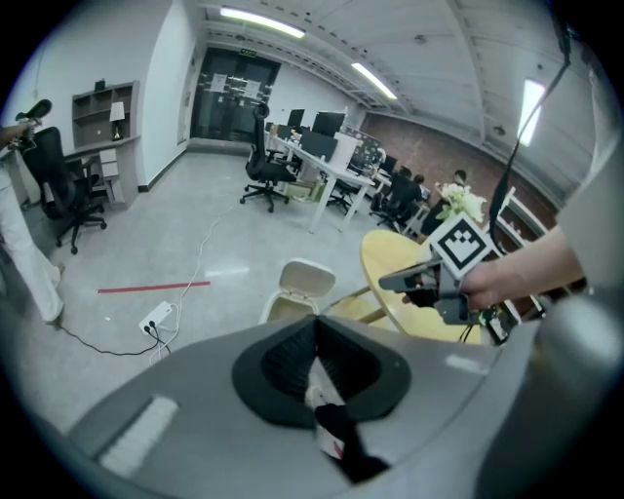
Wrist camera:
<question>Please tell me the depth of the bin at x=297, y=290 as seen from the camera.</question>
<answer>Approximately 58.8 centimetres.</answer>
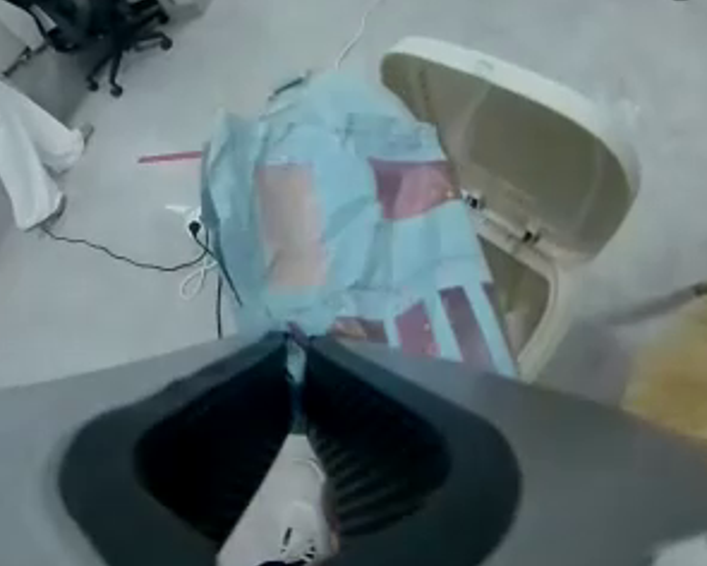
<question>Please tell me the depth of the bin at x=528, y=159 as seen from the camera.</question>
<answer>Approximately 21.5 centimetres.</answer>
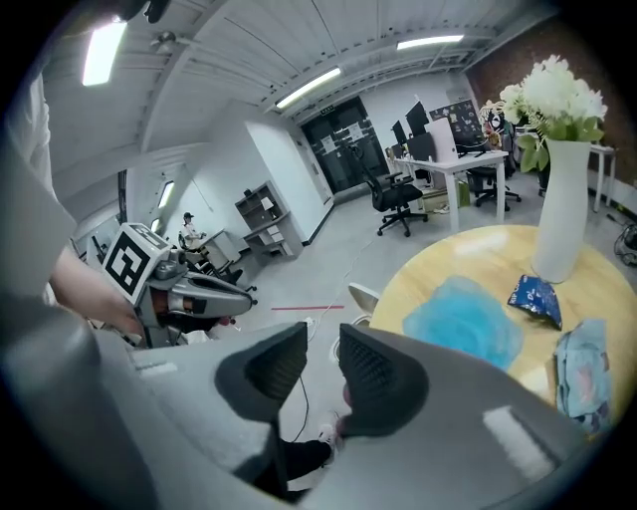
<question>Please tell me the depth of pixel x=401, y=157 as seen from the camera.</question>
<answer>Approximately 201.1 centimetres.</answer>
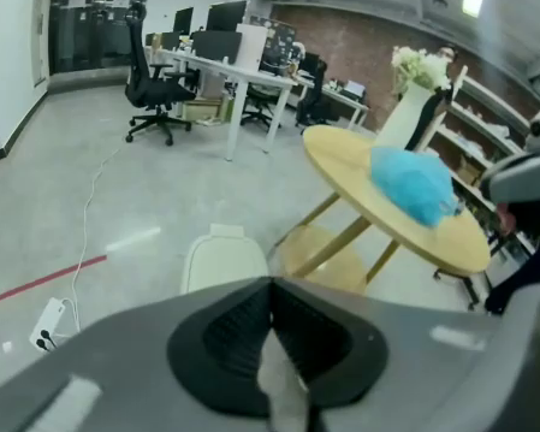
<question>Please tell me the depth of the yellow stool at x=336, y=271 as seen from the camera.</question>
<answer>Approximately 69.4 centimetres.</answer>
